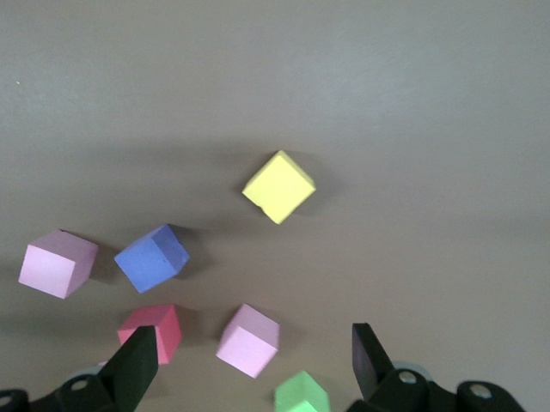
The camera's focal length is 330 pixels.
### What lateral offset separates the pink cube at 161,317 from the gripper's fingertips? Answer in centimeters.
left 15.0 centimeters

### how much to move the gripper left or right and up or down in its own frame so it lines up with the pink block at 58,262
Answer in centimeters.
left 26.9 centimeters; down 4.1 centimeters

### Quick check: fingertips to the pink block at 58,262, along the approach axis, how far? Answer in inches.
10.2 inches

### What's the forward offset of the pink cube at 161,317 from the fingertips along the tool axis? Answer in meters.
0.292 meters

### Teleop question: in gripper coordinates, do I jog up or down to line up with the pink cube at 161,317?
down

